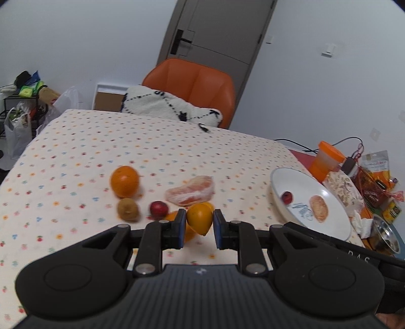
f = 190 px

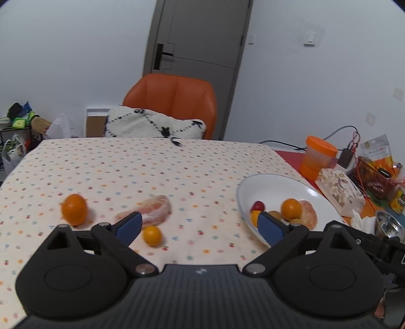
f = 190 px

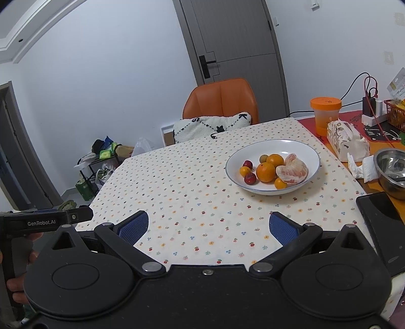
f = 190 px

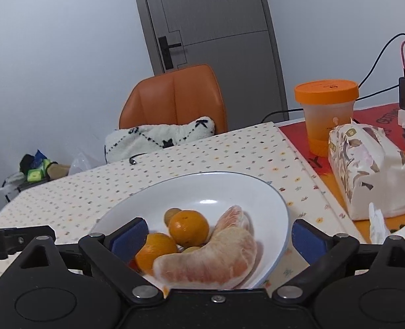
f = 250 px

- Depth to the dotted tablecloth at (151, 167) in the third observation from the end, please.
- ~37.1 cm
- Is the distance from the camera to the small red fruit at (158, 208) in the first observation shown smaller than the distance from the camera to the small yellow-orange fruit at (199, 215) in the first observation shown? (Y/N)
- N
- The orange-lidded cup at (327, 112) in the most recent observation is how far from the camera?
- ~30.7 cm
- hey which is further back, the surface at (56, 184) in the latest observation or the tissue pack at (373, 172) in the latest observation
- the surface at (56, 184) in the latest observation
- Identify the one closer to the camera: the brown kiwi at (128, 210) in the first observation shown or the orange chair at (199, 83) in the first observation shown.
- the brown kiwi
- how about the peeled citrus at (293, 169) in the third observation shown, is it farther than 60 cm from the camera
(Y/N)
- N
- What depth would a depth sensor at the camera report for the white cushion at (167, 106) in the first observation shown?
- ~79.5 cm
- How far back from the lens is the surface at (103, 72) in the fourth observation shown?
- ~157.4 cm
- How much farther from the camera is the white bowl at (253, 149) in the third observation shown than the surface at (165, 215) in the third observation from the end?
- 20.6 cm
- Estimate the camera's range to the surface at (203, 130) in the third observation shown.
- ~103.1 cm
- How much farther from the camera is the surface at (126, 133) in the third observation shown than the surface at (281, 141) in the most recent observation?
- 151.2 cm
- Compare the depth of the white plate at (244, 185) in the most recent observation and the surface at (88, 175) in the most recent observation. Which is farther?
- the surface at (88, 175) in the most recent observation
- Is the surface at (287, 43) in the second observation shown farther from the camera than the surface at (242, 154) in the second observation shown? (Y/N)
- Y
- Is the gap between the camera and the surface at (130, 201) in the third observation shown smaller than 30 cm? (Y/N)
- N
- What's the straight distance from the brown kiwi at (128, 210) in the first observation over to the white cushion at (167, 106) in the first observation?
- ~68.5 cm
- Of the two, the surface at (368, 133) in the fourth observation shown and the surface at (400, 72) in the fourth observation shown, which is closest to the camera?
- the surface at (368, 133) in the fourth observation shown
